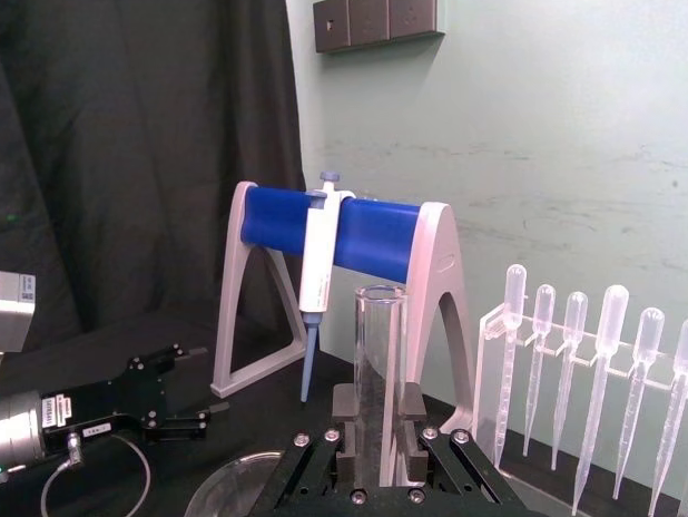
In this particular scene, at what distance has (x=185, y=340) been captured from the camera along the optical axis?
0.732 meters

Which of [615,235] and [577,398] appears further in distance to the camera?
[577,398]

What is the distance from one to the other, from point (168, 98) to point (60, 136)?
187 millimetres

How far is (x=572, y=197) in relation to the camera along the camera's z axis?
0.669 meters

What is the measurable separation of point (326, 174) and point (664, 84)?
1.556 feet

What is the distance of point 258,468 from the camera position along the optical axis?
12.46 inches

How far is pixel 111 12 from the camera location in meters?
0.690

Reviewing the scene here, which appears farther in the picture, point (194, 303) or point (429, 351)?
point (429, 351)

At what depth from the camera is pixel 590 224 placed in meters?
0.664

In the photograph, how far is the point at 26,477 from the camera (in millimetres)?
460

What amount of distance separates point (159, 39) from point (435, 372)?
0.834m

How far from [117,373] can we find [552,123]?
0.753 m

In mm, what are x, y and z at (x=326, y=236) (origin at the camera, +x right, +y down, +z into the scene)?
(-17, -21, 425)

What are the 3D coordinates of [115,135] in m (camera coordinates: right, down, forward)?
(-0.387, -0.208, 0.737)

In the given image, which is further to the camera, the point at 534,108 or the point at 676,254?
the point at 534,108

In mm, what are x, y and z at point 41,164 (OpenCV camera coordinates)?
(-467, -145, 670)

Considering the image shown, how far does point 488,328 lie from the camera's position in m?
0.356

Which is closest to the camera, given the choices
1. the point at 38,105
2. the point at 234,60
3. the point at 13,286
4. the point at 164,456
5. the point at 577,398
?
the point at 13,286

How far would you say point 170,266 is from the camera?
0.855 m

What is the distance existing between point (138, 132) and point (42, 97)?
0.144 metres

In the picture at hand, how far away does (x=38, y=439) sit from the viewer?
0.346 metres

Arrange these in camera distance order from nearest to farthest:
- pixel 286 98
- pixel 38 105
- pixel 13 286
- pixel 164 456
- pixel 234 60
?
pixel 13 286
pixel 164 456
pixel 38 105
pixel 234 60
pixel 286 98

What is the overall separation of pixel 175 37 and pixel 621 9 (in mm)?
686
